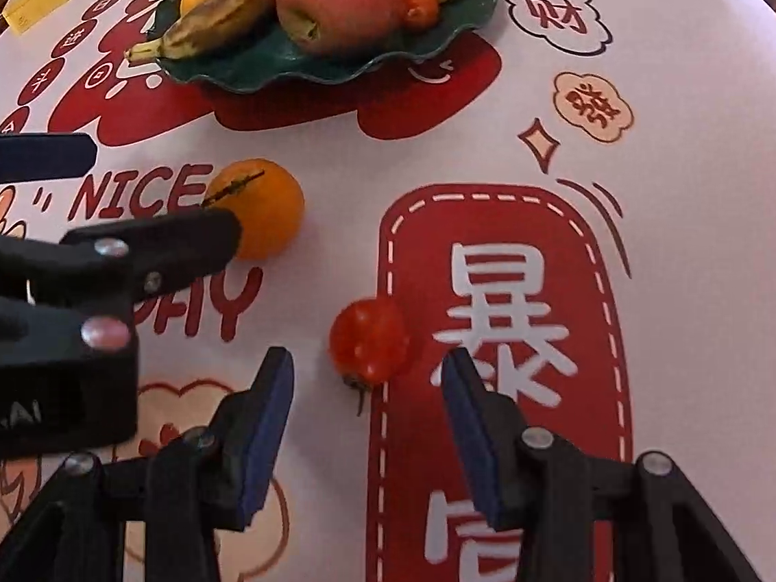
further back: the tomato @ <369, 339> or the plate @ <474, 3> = the plate
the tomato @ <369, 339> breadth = 2.5 centimeters
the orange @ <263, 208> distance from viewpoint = 14.3 centimeters
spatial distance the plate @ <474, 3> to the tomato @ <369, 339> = 20.3 centimeters
